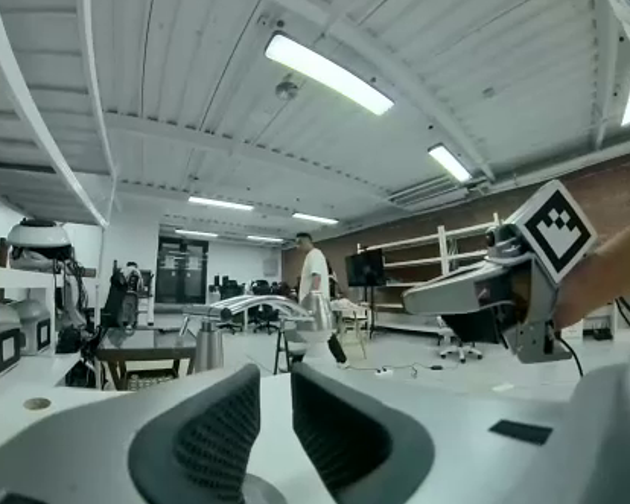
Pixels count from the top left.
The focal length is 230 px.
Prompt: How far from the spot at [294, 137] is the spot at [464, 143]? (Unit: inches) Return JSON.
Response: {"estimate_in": 86.4}

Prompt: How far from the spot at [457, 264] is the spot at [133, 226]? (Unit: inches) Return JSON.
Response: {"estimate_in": 260.6}

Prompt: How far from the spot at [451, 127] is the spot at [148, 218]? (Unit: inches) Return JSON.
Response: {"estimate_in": 217.2}

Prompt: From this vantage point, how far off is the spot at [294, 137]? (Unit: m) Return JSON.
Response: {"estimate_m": 2.733}

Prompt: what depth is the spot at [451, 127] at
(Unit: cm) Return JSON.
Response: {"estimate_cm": 228.0}

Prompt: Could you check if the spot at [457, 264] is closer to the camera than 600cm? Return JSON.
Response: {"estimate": true}

